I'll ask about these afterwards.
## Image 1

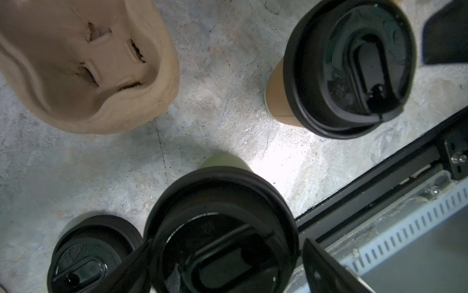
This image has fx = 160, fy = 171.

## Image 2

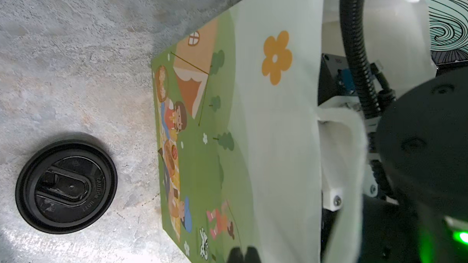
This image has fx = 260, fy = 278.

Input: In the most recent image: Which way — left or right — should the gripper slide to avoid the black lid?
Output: right
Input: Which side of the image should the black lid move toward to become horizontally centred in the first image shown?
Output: left
